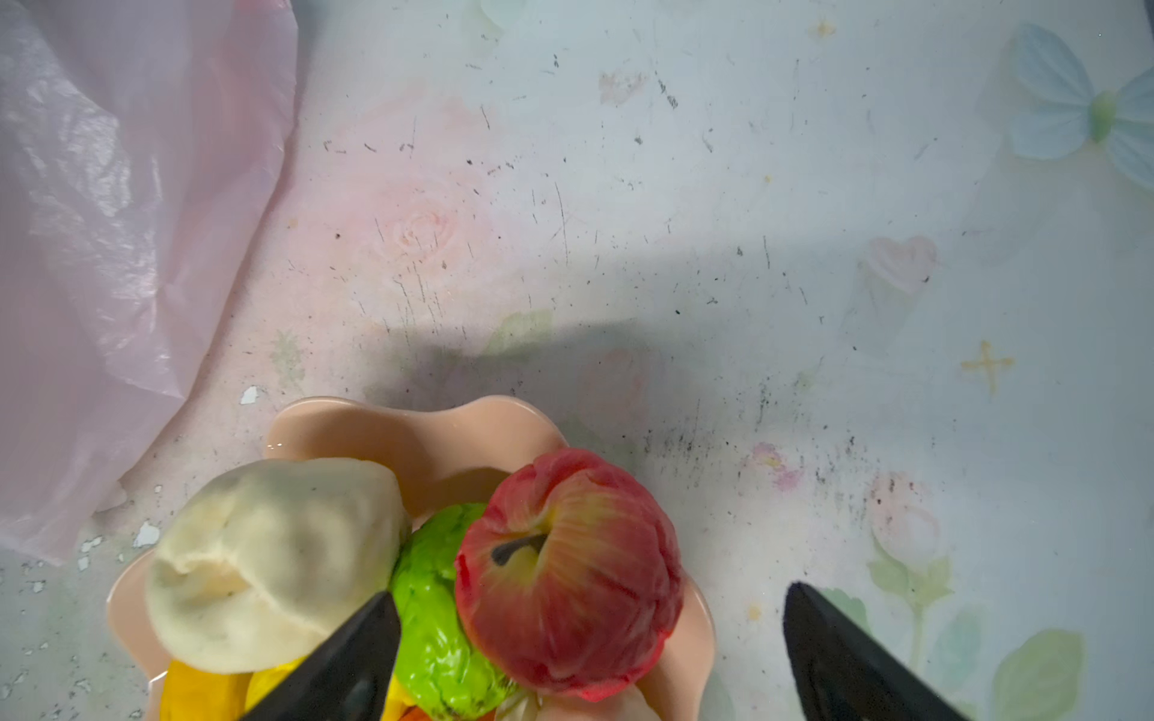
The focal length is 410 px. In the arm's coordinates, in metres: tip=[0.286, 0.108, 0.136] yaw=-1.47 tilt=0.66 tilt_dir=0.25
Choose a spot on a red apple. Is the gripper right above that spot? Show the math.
Red apple: at (569, 573)
Going straight down, the gripper lands at: (586, 597)
Gap right in the picture: about -0.004 m
Gap up in the picture: about 0.005 m
Picture right, in the arm's axes = (cos(yaw), sin(yaw)) = (cos(-1.47), sin(-1.47)) = (0.101, -0.995)
Picture up, in the arm's axes = (-sin(yaw), cos(yaw)) = (0.995, 0.101)
Move = gap right * picture right + gap up * picture up = -0.004 * (0.101, -0.995) + 0.005 * (0.995, 0.101) = (0.005, 0.004) m
Goal = tip + move = (0.286, 0.108) + (0.005, 0.004) = (0.291, 0.112) m
Length of the move = sqrt(0.005^2 + 0.004^2) = 0.006 m
Lined up (within 0.02 m)? 0.006 < 0.02, so yes
